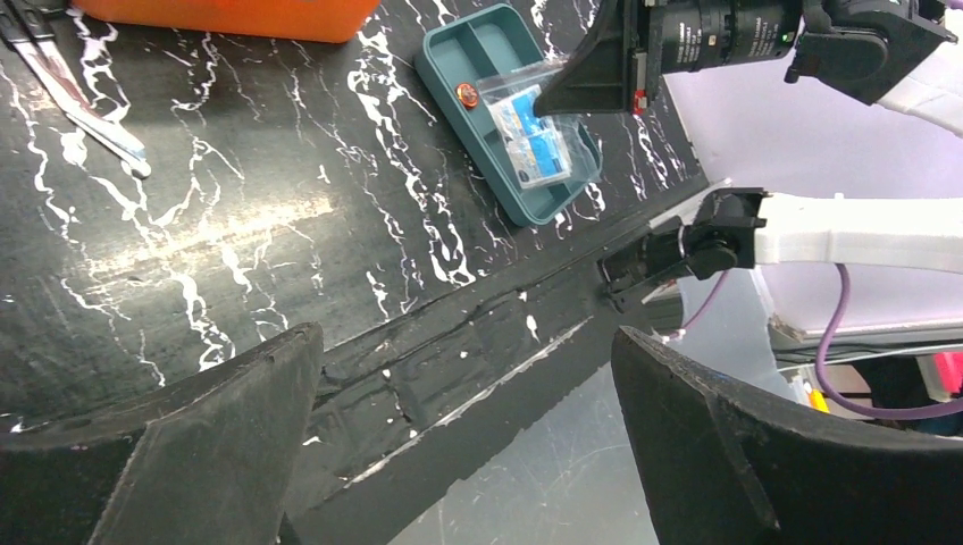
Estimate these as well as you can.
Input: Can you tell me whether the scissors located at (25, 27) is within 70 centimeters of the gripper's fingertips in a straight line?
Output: yep
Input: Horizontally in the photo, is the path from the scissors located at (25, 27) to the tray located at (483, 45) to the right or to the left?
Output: right
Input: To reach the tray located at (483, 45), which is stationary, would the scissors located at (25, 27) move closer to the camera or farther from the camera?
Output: farther
